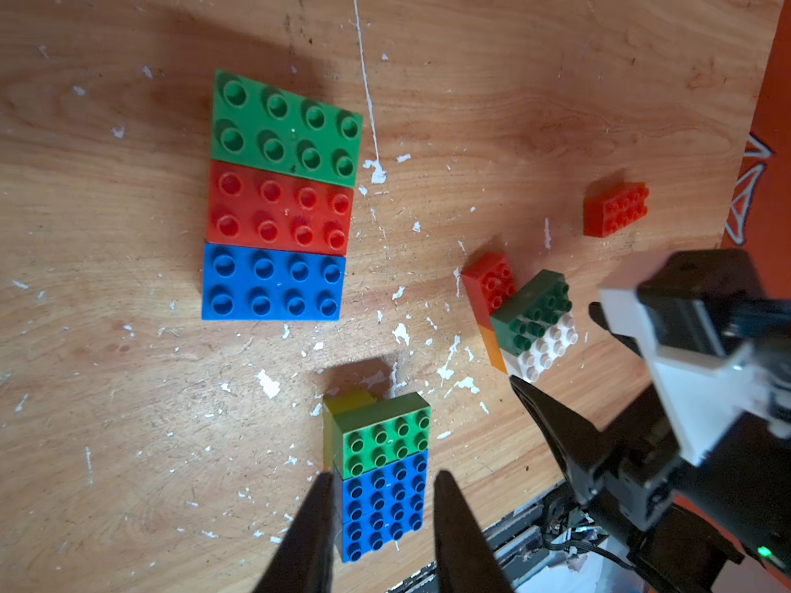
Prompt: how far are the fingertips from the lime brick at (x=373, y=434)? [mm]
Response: roughly 119 mm

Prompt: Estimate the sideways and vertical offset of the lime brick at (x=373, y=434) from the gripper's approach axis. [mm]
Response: You'd move 6 mm left and 78 mm down.

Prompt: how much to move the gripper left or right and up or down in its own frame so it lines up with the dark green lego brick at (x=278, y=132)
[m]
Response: Move 0.045 m left and 0.080 m up.

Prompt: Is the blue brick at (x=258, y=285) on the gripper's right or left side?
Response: Going by the photo, left.

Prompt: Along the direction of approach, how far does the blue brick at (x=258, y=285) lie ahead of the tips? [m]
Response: Estimated 0.080 m.

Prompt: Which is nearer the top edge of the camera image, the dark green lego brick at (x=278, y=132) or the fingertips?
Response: The dark green lego brick at (x=278, y=132) is closer to the top edge than the fingertips.

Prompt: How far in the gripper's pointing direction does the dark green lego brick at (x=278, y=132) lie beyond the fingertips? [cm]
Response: I'd say 9.8 cm.

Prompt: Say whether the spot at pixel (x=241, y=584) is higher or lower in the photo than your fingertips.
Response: In the photo, the spot at pixel (x=241, y=584) appears lower than the fingertips.

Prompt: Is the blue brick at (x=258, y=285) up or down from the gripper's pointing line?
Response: You'd move up.

